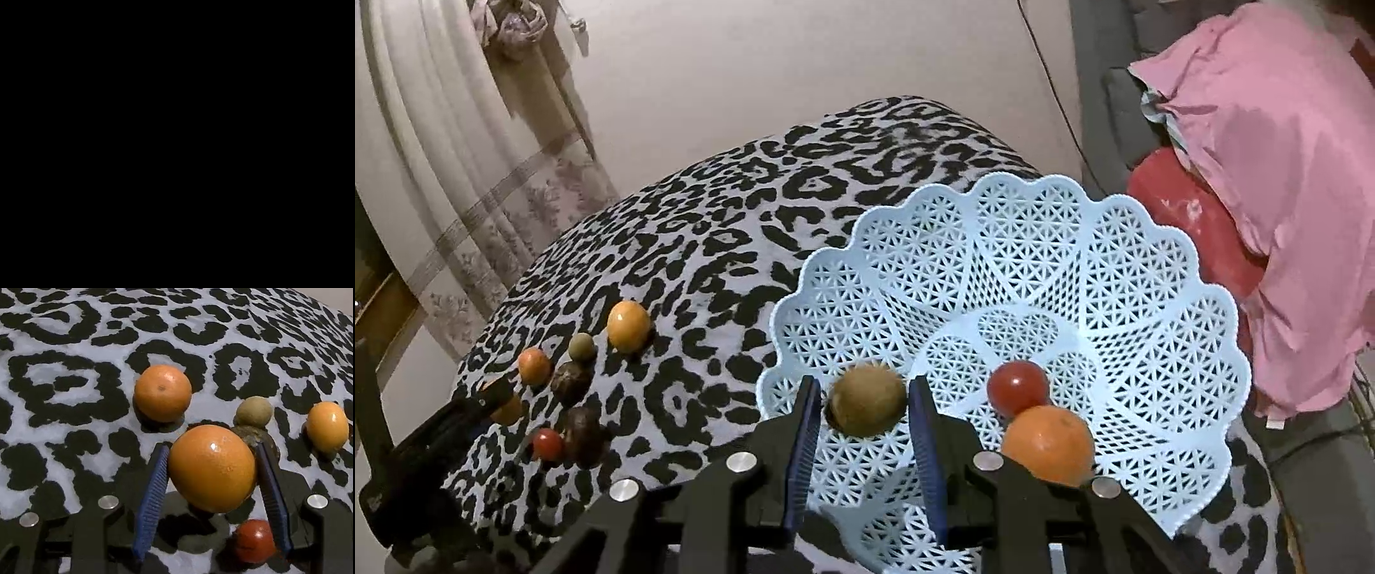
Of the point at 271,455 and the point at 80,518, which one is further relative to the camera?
the point at 271,455

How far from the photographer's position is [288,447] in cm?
20.8

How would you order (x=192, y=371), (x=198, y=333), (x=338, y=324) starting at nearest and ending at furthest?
(x=192, y=371) < (x=198, y=333) < (x=338, y=324)

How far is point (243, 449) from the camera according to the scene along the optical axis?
11.2cm

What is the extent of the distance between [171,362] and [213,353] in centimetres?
4.7

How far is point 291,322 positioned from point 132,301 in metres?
0.231

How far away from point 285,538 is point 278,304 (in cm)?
40.0

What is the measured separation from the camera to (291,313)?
367mm

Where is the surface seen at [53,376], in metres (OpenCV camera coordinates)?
(-0.093, -0.037, 0.190)

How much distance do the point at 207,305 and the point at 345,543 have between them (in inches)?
12.03

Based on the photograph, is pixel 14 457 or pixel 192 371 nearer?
pixel 14 457

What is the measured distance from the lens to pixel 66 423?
0.173 metres

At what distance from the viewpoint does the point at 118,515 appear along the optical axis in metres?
0.082

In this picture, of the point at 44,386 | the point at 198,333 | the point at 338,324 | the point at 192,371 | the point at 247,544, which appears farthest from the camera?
the point at 338,324

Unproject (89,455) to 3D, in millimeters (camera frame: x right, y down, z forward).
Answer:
(-54, 17, 165)

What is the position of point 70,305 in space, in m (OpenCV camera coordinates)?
(-0.107, -0.117, 0.233)

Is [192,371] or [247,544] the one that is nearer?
[247,544]

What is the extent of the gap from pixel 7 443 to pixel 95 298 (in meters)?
0.180

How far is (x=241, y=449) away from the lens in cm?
11.1

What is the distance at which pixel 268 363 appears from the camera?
26.1cm

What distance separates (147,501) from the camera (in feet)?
0.287

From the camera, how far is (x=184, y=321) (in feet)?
0.872

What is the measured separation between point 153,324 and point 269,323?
167mm
